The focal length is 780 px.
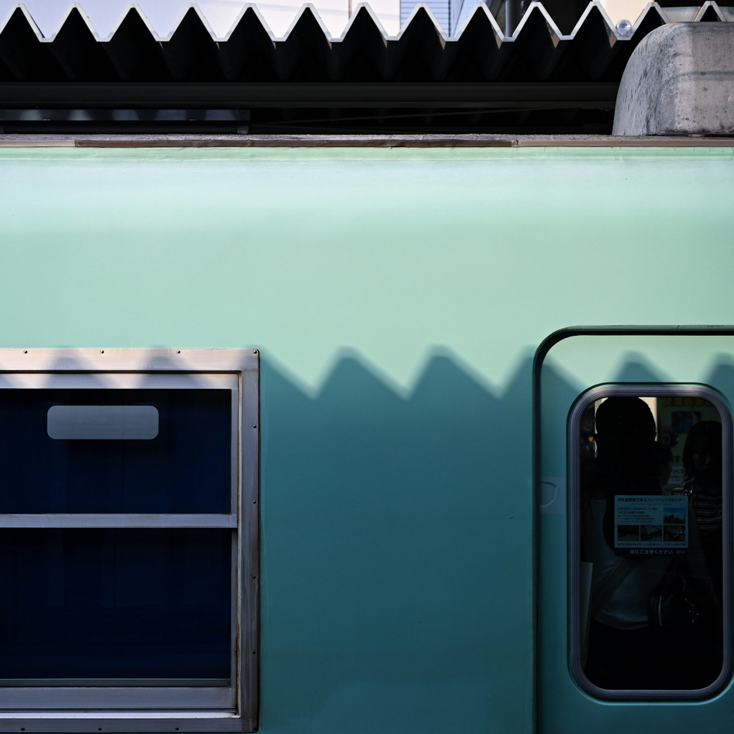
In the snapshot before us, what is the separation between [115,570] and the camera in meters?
2.12

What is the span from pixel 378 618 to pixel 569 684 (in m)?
0.56

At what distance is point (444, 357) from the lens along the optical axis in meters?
2.14

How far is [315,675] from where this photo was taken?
2068 mm

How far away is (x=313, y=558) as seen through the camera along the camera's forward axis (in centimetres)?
208

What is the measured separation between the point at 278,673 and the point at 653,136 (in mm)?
1908

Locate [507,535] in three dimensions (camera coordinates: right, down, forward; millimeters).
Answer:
(379, 456, 2103)

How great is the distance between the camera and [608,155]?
2.26 m

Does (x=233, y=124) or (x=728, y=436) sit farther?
(x=233, y=124)

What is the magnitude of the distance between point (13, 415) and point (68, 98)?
314 centimetres

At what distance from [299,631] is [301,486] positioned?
39 centimetres

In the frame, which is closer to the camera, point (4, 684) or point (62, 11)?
point (4, 684)

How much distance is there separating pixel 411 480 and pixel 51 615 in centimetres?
107

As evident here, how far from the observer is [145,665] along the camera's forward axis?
2124 millimetres

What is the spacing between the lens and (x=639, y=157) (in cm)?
226

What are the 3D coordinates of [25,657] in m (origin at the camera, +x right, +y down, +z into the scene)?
(-0.95, 0.81, 2.12)

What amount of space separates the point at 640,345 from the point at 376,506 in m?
0.85

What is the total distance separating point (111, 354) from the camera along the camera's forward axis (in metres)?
2.09

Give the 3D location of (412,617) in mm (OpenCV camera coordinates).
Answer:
(123, 674, 2086)

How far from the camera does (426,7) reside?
13.2ft

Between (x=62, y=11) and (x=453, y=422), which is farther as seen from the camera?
(x=62, y=11)
